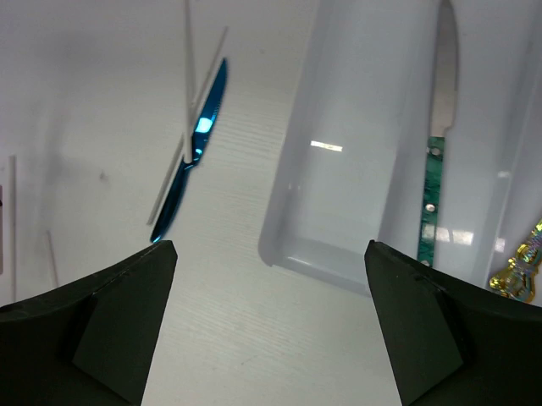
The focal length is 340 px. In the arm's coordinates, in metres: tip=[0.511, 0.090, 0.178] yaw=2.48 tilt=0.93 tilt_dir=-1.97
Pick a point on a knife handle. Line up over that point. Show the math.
Knife handle: at (175, 194)
Going straight down, the gripper lands at: (331, 228)
Error right in the image ≈ -0.171 m
Error up in the image ≈ 0.037 m
Image right, in the arm's axes = (cos(yaw), sin(yaw)) = (cos(2.48), sin(2.48)) = (-0.789, 0.614)
Image up, in the arm's axes = (-sin(yaw), cos(yaw)) = (-0.614, -0.789)
Move = error right × image right + error up × image up = -0.171 × (-0.789, 0.614) + 0.037 × (-0.614, -0.789) = (0.112, -0.134) m
New position = tip + move = (0.511, 0.090) + (0.112, -0.134) = (0.623, -0.044) m
Length of the move = √(0.112² + (-0.134)²) = 0.175 m
Lined up already (within 0.02 m)? 0.175 ≥ 0.02, so no
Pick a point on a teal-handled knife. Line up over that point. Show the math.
Teal-handled knife: at (446, 54)
Going straight down, the gripper lands at: (331, 228)
Error right in the image ≈ 0.098 m
Error up in the image ≈ 0.144 m
Image right, in the arm's axes = (cos(yaw), sin(yaw)) = (cos(2.48), sin(2.48)) = (-0.789, 0.614)
Image up, in the arm's axes = (-sin(yaw), cos(yaw)) = (-0.614, -0.789)
Move = error right × image right + error up × image up = 0.098 × (-0.789, 0.614) + 0.144 × (-0.614, -0.789) = (-0.166, -0.053) m
New position = tip + move = (0.511, 0.090) + (-0.166, -0.053) = (0.345, 0.037) m
Length of the move = √((-0.166)² + (-0.053)²) = 0.174 m
Lined up already (within 0.02 m)? 0.174 ≥ 0.02, so no
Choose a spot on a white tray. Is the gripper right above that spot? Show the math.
White tray: at (364, 96)
Going straight down, the gripper lands at: (331, 228)
Error right in the image ≈ 0.032 m
Error up in the image ≈ 0.119 m
Image right, in the arm's axes = (cos(yaw), sin(yaw)) = (cos(2.48), sin(2.48)) = (-0.789, 0.614)
Image up, in the arm's axes = (-sin(yaw), cos(yaw)) = (-0.614, -0.789)
Move = error right × image right + error up × image up = 0.032 × (-0.789, 0.614) + 0.119 × (-0.614, -0.789) = (-0.098, -0.074) m
New position = tip + move = (0.511, 0.090) + (-0.098, -0.074) = (0.413, 0.016) m
Length of the move = √((-0.098)² + (-0.074)²) = 0.123 m
Lined up (within 0.02 m)? 0.123 ≥ 0.02, so no
